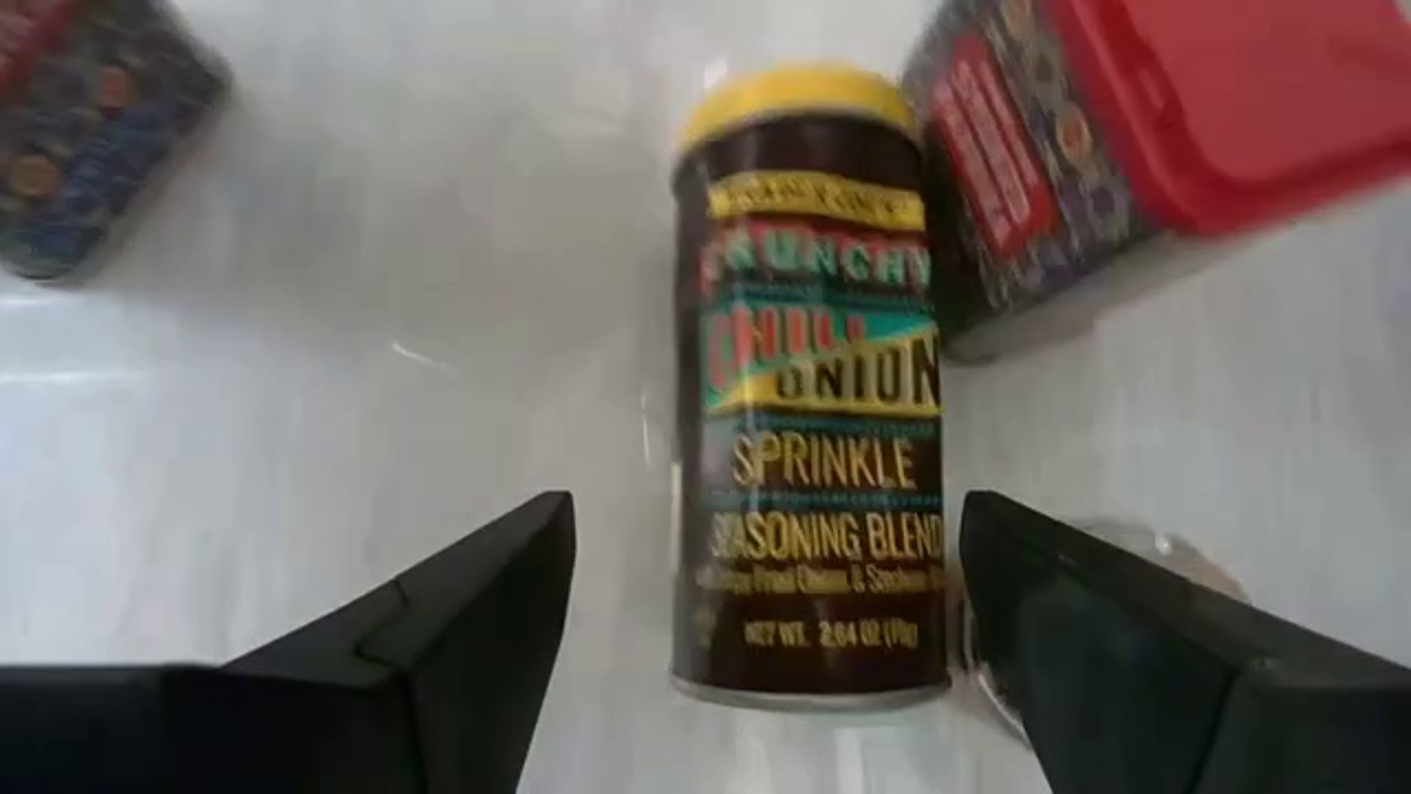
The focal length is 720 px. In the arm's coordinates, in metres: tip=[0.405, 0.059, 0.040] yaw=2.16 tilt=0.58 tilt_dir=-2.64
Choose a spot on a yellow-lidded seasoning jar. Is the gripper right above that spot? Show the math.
Yellow-lidded seasoning jar: pixel (812, 387)
Going straight down, the gripper lands at: (776, 527)
Gap right in the image ~ 0.006 m
Gap up in the image ~ 0.021 m
Image right, in the arm's axes = (cos(yaw), sin(yaw)) = (cos(2.16), sin(2.16)) = (-0.556, 0.831)
Image up, in the arm's axes = (-sin(yaw), cos(yaw)) = (-0.831, -0.556)
Move = gap right * image right + gap up * image up = 0.006 * (-0.556, 0.831) + 0.021 * (-0.831, -0.556) = (-0.021, -0.007) m
Goal = tip + move = (0.405, 0.059) + (-0.021, -0.007) = (0.384, 0.052) m
Distance to move = sqrt((-0.021)**2 + (-0.007)**2) = 0.022 m
Lined up (within 0.02 m)? 0.022 >= 0.02, so no
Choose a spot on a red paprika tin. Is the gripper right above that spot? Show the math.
Red paprika tin: pixel (1114, 153)
Going straight down, the gripper lands at: (776, 527)
Gap right in the image ~ 0.044 m
Gap up in the image ~ 0.048 m
Image right, in the arm's axes = (cos(yaw), sin(yaw)) = (cos(2.16), sin(2.16)) = (-0.556, 0.831)
Image up, in the arm's axes = (-sin(yaw), cos(yaw)) = (-0.831, -0.556)
Move = gap right * image right + gap up * image up = 0.044 * (-0.556, 0.831) + 0.048 * (-0.831, -0.556) = (-0.064, 0.010) m
Goal = tip + move = (0.405, 0.059) + (-0.064, 0.010) = (0.341, 0.069) m
Distance to move = sqrt((-0.064)**2 + 0.010**2) = 0.065 m
Lined up (within 0.02 m)? 0.065 >= 0.02, so no
